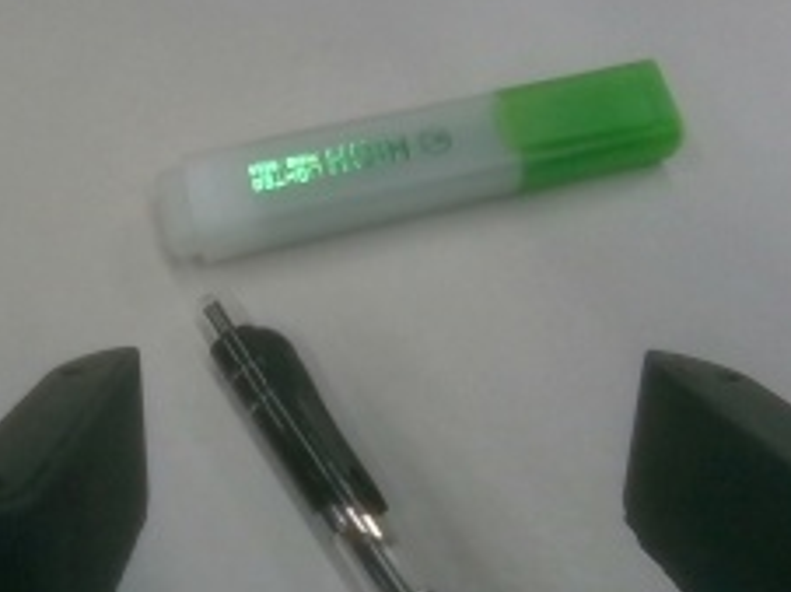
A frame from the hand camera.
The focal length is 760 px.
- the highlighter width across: 2.4 centimeters
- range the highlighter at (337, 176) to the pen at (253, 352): 4.3 centimeters
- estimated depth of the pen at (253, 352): 16.4 centimeters
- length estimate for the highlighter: 12.1 centimeters
